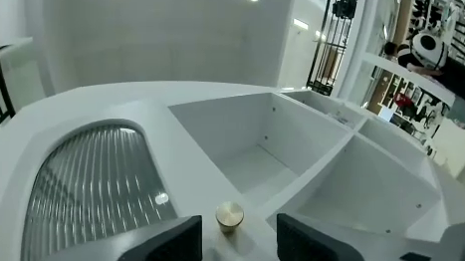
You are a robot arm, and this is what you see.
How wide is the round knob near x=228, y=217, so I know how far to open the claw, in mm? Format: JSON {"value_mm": 17}
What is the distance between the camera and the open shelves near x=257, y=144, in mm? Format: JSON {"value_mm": 696}
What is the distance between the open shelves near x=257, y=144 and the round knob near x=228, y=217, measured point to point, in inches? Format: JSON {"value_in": 24.1}
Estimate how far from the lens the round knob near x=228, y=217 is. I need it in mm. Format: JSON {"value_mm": 91}
